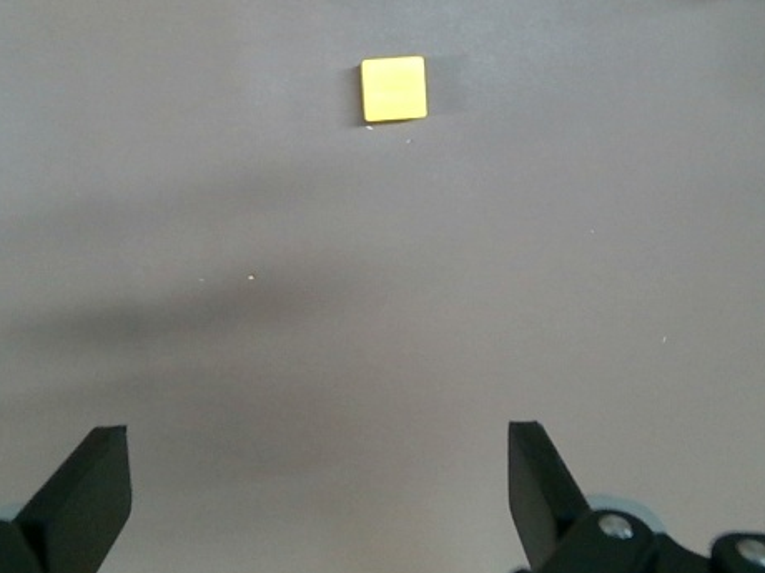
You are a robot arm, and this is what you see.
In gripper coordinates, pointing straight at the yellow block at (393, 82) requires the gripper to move up.
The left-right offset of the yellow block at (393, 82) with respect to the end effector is 4.0 centimeters to the right.
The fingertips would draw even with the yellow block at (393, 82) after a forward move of 36.9 centimeters.
